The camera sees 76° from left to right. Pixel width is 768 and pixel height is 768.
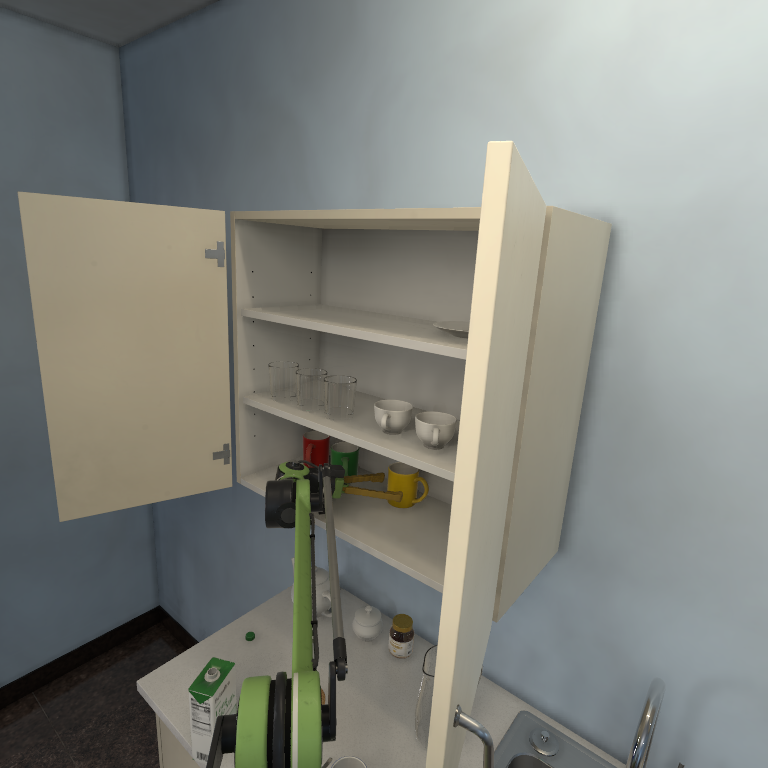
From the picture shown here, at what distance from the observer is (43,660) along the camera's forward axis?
87.79 inches

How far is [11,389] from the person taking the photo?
1.924 metres

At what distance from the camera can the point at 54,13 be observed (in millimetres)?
1705

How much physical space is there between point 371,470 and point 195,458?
48.8 centimetres

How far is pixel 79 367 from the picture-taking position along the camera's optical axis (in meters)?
1.073

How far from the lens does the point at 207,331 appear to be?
120.3 cm

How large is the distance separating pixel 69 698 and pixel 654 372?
2.712 m

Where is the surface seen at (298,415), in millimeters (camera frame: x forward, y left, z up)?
(1180, 207, -76)

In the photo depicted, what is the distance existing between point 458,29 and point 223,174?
3.087 feet

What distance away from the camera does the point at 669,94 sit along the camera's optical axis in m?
0.855

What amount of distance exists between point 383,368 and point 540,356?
610 millimetres

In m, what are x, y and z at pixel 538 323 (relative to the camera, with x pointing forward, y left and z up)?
(0.755, -0.239, 0.094)

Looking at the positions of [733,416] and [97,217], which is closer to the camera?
[733,416]

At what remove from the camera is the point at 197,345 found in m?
1.198

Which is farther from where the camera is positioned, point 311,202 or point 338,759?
point 311,202

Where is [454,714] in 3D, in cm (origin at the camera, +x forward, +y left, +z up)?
(50.1, -7.2, -33.9)

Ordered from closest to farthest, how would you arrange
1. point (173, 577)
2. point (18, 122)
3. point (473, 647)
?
point (473, 647) < point (18, 122) < point (173, 577)

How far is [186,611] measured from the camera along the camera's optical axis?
244.7 cm

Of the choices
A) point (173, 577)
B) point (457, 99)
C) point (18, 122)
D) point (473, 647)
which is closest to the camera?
point (473, 647)

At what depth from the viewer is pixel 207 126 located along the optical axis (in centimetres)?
169.3

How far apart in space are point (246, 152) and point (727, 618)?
175.6cm

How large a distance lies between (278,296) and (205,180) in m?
0.738

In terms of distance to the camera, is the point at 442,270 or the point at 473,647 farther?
the point at 442,270
